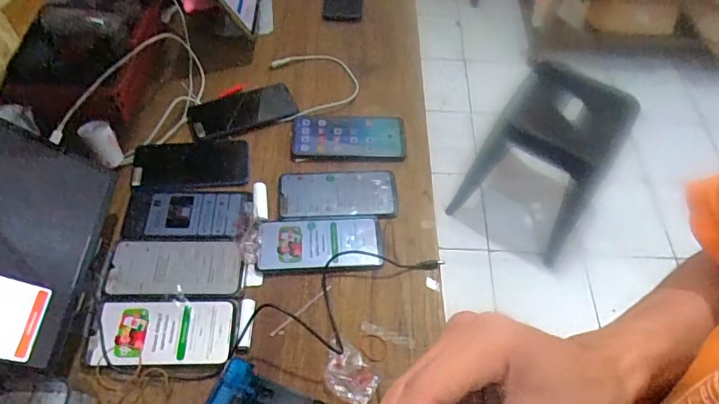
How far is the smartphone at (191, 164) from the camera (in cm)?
68.9
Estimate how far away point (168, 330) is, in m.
0.551
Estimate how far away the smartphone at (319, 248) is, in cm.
62.6
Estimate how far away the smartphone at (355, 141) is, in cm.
72.5
